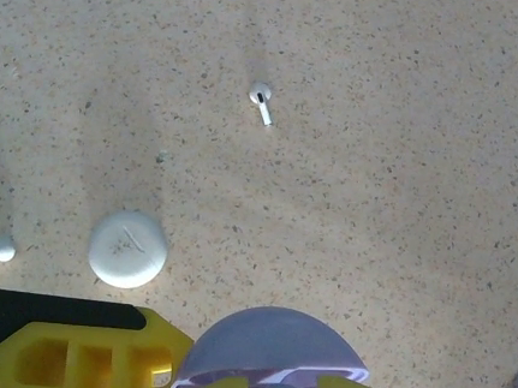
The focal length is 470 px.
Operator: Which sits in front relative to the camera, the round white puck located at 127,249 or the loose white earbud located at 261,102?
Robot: The round white puck is the nearer one.
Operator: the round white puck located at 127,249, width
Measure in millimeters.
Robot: Somewhere near 47mm.
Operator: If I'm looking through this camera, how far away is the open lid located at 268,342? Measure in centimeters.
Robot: Approximately 10.2cm.
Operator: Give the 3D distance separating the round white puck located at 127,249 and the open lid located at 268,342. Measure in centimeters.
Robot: Roughly 21.1cm in a straight line.
